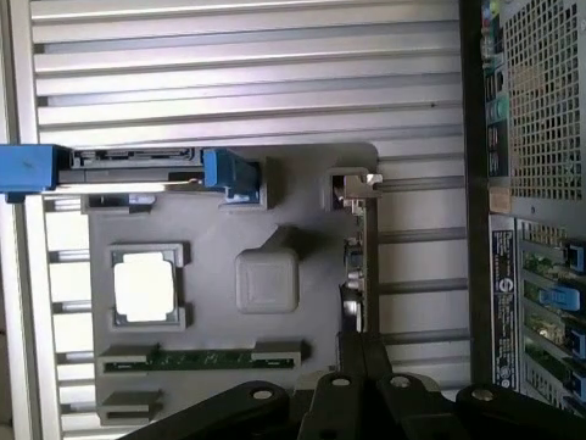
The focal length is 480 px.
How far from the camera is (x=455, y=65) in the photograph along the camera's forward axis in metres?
0.35

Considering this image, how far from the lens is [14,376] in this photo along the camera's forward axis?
389 mm

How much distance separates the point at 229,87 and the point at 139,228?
127 millimetres

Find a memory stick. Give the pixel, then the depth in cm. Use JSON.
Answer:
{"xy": [202, 357], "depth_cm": 36.2}

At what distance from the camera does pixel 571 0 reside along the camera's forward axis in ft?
0.69

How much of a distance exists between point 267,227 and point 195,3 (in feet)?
0.59

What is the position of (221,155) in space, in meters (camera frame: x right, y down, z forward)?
(-0.030, -0.027, 0.203)

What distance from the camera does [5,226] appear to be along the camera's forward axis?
38.2 centimetres

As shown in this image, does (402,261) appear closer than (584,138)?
No

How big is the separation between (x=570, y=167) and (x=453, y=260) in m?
0.15

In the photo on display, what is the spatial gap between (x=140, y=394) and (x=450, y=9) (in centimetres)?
37.3

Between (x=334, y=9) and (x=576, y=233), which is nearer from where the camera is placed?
(x=576, y=233)

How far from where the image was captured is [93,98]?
14.71 inches

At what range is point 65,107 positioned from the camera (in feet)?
1.23

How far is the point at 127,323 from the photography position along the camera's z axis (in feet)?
1.19

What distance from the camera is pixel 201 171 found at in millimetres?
212

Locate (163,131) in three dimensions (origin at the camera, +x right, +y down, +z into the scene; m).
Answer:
(-0.098, -0.068, 0.372)

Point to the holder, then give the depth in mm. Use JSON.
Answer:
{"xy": [300, 177], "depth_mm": 361}

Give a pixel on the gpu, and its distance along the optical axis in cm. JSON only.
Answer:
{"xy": [357, 274], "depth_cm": 28.8}

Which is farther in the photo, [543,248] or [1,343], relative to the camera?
[1,343]
